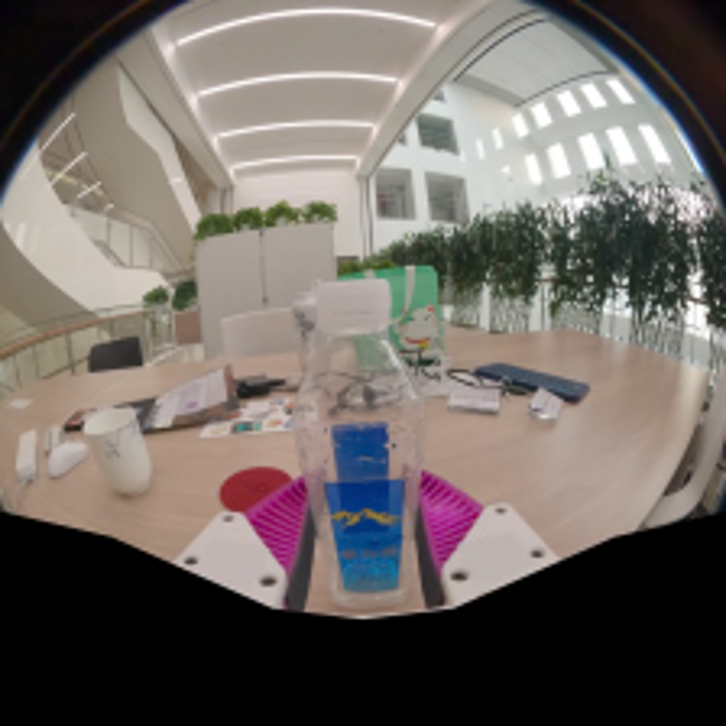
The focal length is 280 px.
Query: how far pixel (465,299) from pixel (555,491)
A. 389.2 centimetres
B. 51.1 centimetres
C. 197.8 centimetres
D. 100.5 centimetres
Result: A
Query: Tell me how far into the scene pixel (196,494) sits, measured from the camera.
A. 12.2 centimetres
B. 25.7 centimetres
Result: B
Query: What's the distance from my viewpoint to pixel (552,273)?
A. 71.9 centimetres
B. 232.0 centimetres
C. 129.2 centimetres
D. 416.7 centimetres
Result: B
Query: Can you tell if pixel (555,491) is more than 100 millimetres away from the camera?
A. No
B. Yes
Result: B
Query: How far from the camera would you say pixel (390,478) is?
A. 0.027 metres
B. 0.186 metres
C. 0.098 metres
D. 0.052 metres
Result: C
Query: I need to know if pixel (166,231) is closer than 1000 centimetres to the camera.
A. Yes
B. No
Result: A
